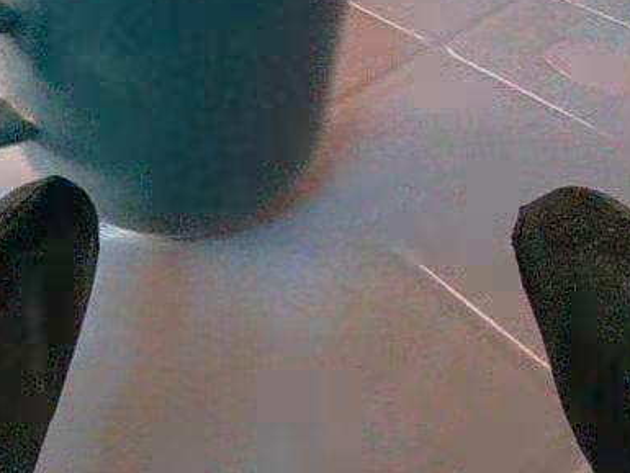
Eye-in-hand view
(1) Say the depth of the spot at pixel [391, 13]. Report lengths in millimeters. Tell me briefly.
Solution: Estimated at 280 mm.
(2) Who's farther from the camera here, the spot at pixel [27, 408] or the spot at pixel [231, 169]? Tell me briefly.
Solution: The spot at pixel [231, 169] is farther.
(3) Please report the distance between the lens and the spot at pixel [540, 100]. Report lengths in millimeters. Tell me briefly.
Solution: About 230 mm from the camera.
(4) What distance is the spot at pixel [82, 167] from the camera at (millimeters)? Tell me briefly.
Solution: The depth is 139 mm.
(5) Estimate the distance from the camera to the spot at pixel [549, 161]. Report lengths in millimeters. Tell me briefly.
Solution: 199 mm or so.
